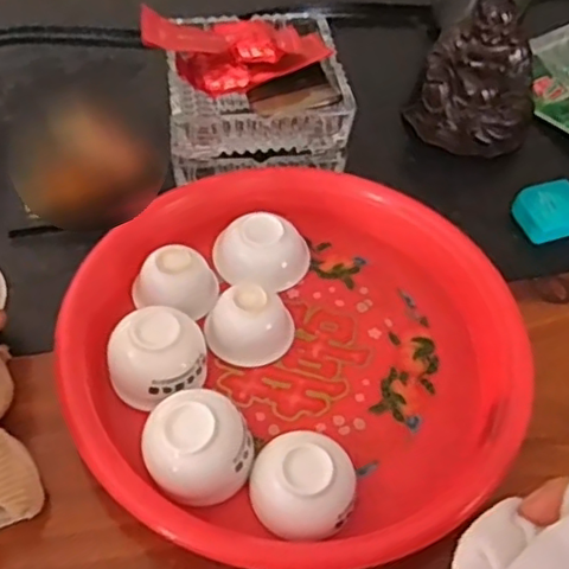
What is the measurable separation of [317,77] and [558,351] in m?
0.245

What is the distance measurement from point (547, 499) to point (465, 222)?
258 millimetres

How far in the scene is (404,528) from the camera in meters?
0.346

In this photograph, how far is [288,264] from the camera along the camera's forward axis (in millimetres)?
463

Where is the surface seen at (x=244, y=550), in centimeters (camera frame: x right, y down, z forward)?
(-1.8, 12.1, 33.5)

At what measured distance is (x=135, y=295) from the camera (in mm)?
441

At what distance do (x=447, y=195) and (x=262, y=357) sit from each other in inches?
7.99

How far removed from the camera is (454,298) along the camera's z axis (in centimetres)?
45.0

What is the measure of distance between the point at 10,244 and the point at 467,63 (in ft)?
1.165

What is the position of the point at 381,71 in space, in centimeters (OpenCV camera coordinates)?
(8.4, -18.6, 63.1)

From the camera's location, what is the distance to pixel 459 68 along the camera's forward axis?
1.794ft

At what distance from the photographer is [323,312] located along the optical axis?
1.464 ft

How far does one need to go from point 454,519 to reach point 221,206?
236 millimetres

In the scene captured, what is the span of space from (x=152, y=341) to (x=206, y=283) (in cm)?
6.5

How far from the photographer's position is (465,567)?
0.283 metres

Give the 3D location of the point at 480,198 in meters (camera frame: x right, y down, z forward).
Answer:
(0.142, -0.062, 0.529)

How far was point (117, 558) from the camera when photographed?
0.352 metres

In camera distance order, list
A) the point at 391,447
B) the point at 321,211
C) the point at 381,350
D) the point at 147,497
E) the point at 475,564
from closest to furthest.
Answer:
1. the point at 475,564
2. the point at 147,497
3. the point at 391,447
4. the point at 381,350
5. the point at 321,211

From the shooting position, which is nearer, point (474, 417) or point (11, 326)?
point (474, 417)

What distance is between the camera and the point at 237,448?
356 millimetres

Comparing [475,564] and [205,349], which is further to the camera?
[205,349]

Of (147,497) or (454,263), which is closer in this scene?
(147,497)

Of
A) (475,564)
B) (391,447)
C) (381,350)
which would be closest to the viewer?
(475,564)
